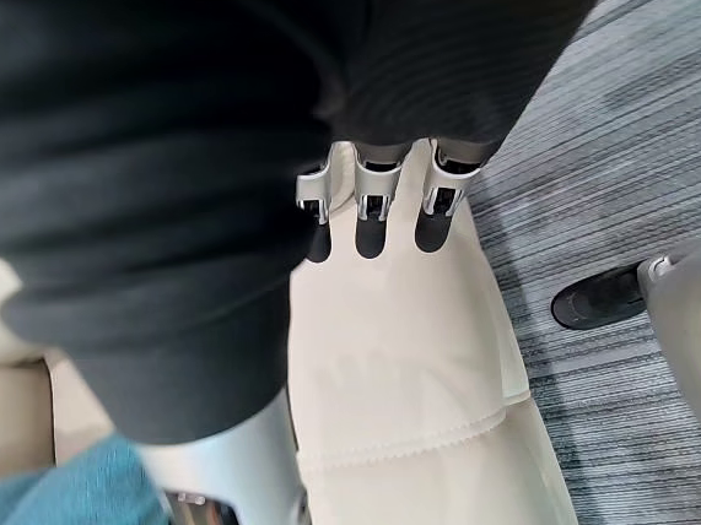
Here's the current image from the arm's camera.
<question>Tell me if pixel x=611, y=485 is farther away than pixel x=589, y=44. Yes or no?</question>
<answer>No</answer>
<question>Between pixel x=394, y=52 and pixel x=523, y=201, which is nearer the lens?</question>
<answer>pixel x=394, y=52</answer>
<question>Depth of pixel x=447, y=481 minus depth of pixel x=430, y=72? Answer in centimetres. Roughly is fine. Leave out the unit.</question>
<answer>18</answer>
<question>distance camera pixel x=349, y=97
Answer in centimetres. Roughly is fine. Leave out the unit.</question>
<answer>7</answer>
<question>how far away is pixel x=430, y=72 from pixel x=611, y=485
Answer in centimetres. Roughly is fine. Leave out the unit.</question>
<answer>63</answer>
